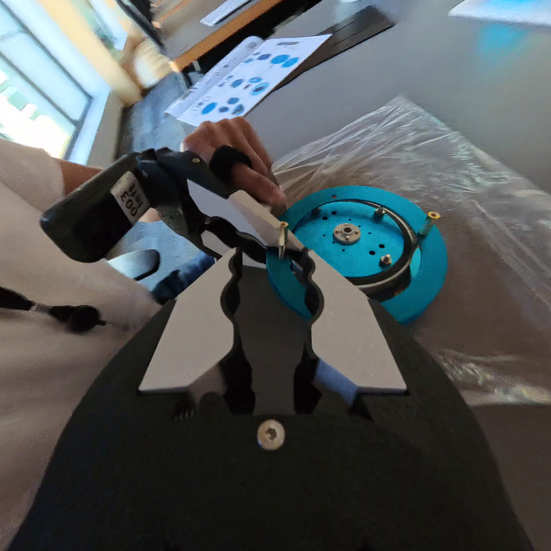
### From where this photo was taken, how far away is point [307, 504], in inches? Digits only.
1.6

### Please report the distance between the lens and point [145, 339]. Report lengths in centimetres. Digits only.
7.7

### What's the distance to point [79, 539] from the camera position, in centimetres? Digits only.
3.7

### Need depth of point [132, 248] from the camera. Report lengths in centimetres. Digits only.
176.6

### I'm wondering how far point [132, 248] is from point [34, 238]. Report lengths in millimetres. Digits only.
1721

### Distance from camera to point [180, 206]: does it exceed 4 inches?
yes

